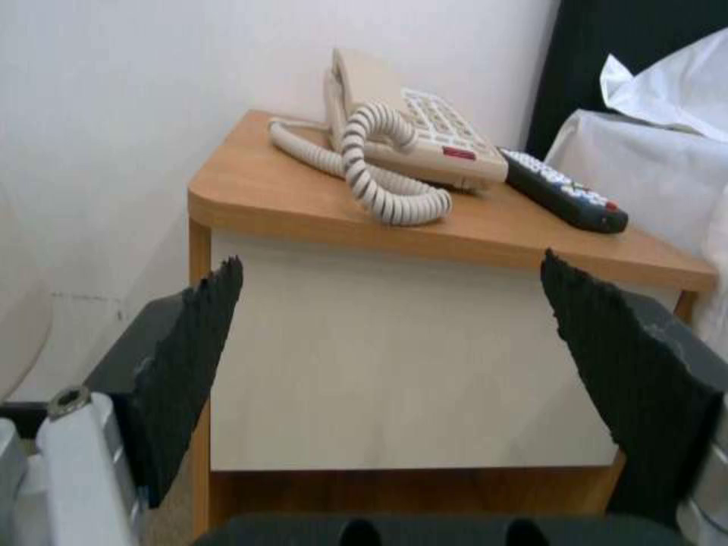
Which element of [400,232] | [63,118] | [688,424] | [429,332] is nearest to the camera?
[688,424]

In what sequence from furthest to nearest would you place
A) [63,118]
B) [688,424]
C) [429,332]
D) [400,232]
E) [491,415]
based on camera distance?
1. [63,118]
2. [491,415]
3. [429,332]
4. [400,232]
5. [688,424]

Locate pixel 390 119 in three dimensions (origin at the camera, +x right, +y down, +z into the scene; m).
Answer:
(0.015, -0.072, 0.227)

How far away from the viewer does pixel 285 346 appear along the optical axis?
0.25m

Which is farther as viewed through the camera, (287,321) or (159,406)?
(287,321)

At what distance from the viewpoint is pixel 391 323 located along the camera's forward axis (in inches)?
10.06

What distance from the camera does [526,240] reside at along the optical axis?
25.0 centimetres

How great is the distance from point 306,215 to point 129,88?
1.315 ft

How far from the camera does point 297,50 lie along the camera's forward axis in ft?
1.59

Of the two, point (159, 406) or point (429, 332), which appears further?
point (429, 332)

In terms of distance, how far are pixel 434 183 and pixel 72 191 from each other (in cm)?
48.8

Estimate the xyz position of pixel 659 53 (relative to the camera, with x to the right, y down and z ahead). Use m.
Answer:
(0.408, -0.230, 0.508)

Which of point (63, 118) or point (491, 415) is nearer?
point (491, 415)

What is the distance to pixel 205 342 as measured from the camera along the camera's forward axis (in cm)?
9.4

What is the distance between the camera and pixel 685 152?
0.34 m

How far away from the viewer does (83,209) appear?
1.657 ft

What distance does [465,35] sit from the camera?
1.687 ft

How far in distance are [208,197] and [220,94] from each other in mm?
337

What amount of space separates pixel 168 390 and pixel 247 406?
0.20 meters

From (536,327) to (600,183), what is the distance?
22.5 centimetres

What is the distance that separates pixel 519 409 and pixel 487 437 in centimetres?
3.3

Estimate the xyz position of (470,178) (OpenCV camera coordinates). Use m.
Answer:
(0.089, -0.061, 0.312)

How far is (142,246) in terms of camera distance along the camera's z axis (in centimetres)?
53.5
